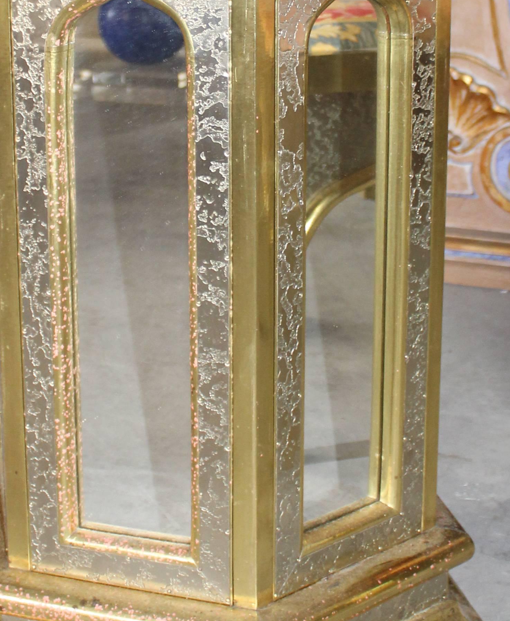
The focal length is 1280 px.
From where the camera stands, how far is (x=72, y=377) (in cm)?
99

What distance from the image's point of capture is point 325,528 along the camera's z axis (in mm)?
1034

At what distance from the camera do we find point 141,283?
98cm

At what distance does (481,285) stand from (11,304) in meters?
1.31

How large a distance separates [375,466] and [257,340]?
0.71ft

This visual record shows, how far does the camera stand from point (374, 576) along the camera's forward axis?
105 centimetres

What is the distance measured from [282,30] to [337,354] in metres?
0.30

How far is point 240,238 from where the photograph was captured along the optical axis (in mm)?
894

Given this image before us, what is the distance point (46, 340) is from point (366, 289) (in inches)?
10.2

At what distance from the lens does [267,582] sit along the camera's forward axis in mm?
981

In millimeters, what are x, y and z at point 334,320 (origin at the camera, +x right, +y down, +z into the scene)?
(64, 8, 1040)

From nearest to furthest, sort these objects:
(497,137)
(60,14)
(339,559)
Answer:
(60,14) < (339,559) < (497,137)

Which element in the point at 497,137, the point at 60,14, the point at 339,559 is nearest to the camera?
the point at 60,14

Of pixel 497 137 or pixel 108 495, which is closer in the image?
pixel 108 495

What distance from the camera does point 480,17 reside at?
6.77 feet

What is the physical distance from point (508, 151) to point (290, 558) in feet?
4.14

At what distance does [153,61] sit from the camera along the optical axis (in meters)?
0.89

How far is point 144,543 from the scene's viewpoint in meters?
1.00

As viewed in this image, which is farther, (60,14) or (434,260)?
(434,260)

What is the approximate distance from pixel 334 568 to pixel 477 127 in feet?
4.03

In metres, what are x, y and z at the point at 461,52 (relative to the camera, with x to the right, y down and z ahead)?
(0.34, -0.42, 2.08)

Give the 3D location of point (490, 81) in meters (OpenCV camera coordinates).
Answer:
(0.38, -0.37, 2.08)

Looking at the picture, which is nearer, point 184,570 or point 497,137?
point 184,570
